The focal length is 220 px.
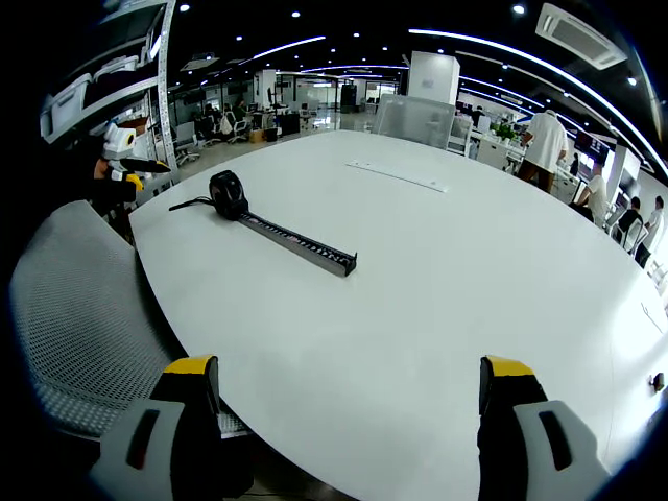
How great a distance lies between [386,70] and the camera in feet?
15.331

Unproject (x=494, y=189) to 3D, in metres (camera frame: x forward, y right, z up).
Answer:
(0.597, 0.512, 0.226)

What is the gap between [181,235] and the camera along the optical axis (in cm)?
34.9

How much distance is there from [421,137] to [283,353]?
1227 mm

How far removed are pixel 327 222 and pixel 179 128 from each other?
514.9 centimetres

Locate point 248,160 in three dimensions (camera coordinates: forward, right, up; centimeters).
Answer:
(69.9, -33.9, 34.8)

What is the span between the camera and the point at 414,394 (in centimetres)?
17.1

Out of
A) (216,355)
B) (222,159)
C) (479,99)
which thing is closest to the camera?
(216,355)

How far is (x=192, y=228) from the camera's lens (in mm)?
368

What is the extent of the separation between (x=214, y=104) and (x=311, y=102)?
9.332 ft

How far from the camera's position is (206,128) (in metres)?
3.936

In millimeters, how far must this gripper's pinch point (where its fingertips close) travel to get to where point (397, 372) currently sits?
95

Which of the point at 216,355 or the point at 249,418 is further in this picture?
the point at 216,355

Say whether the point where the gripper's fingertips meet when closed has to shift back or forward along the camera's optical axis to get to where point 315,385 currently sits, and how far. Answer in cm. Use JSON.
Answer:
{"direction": "forward", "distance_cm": 5.4}

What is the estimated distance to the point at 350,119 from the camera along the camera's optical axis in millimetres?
4984

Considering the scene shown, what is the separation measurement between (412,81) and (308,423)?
21.235 feet

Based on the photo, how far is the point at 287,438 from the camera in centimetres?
13.7

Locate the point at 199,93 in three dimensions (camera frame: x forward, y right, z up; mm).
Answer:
(3931, -3987, 4556)

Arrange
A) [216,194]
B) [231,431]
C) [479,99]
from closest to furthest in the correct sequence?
[231,431] → [216,194] → [479,99]

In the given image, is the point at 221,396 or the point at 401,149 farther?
the point at 401,149

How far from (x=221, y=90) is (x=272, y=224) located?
6.974 metres

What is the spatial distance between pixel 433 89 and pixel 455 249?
5.986 meters

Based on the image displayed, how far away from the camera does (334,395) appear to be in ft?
0.565

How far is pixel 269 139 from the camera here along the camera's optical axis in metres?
4.096

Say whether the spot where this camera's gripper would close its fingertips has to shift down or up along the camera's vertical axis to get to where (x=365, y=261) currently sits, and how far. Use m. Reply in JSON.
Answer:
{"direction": "up", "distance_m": 0.055}

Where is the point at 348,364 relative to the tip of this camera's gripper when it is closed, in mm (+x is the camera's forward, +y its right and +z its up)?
(71, 1, -43)

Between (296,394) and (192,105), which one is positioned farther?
(192,105)
